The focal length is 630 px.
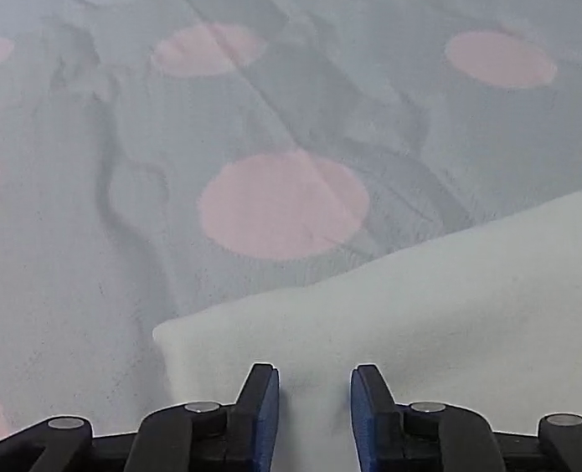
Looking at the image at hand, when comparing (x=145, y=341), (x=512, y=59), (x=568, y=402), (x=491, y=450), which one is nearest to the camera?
(x=491, y=450)

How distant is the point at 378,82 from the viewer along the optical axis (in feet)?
1.108

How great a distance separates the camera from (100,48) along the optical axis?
0.389 metres

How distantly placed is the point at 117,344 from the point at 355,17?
0.913 ft

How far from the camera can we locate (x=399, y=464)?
0.095 meters

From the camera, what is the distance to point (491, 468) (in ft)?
0.259

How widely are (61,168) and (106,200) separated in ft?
0.130

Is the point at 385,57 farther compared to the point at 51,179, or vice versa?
the point at 385,57

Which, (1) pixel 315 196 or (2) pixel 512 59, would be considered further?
(2) pixel 512 59

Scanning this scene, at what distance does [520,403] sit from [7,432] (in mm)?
172

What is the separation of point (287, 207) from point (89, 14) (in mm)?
271

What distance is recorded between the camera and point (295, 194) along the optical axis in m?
0.273

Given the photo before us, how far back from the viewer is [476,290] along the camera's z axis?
18.7cm

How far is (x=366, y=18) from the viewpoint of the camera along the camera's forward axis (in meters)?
0.396

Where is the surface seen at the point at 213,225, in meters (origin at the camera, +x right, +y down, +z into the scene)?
(-0.032, -0.004, 0.263)

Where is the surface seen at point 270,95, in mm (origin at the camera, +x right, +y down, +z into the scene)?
(-11, -75, 331)

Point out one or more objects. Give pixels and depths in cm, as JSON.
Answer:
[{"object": "white garment", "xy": [525, 278], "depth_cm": 19.2}, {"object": "bed", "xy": [232, 10], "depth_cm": 41.6}]

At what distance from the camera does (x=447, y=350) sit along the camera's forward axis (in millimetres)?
179
